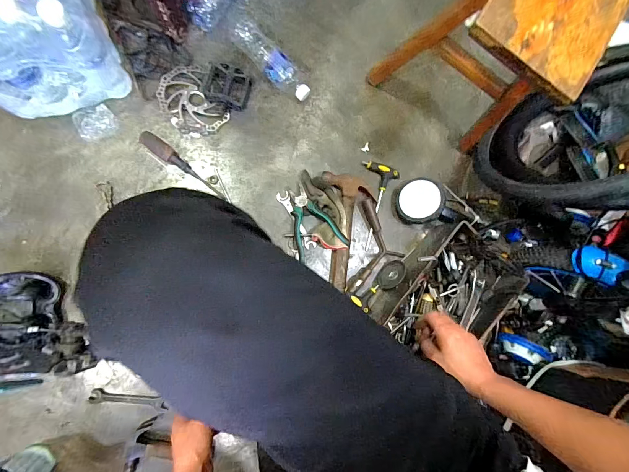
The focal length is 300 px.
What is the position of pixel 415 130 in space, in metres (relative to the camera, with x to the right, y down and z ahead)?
(0.256, -0.267, 0.770)

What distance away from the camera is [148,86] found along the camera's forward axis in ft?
2.153

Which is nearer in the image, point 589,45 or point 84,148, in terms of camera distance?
point 589,45

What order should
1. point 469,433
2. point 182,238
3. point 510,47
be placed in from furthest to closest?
point 510,47 > point 469,433 > point 182,238

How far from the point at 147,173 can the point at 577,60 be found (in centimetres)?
75.4

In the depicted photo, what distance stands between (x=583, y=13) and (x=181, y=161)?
27.72 inches

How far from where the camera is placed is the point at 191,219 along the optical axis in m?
0.217

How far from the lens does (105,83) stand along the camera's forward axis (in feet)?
2.001

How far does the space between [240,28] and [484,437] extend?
824 mm

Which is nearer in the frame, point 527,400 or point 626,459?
point 626,459

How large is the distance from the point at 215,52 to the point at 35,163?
1.495 ft

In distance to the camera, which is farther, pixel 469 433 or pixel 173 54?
pixel 173 54

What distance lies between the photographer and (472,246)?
29.23 inches

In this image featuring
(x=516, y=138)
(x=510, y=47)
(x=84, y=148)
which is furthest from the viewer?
(x=516, y=138)

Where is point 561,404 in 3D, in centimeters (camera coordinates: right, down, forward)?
(29.2, 19.8, 35.8)

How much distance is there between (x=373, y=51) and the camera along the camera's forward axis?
75.1 cm

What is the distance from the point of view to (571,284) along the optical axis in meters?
0.646

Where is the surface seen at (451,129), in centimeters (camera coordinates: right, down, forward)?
(34.9, -27.2, 77.4)

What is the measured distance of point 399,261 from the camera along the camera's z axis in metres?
0.707

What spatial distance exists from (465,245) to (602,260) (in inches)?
9.93

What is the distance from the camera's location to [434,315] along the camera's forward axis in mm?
526

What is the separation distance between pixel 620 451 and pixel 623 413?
34.8cm

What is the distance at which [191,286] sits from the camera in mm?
217
